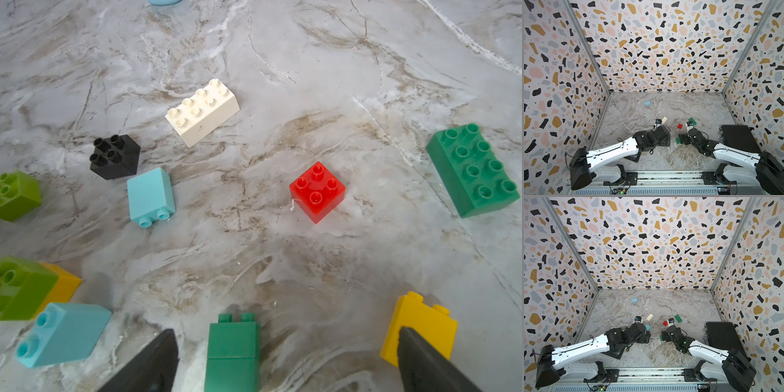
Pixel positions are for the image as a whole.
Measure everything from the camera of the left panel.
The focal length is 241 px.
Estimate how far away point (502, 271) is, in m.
0.17
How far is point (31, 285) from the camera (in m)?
0.17
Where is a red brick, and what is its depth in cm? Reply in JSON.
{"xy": [316, 192], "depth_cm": 17.9}
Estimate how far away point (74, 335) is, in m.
0.16
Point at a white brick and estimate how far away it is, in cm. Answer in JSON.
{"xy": [204, 112], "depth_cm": 23.0}
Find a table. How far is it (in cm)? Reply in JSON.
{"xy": [359, 47], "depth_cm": 26.6}
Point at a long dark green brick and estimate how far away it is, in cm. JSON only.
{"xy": [473, 169], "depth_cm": 17.4}
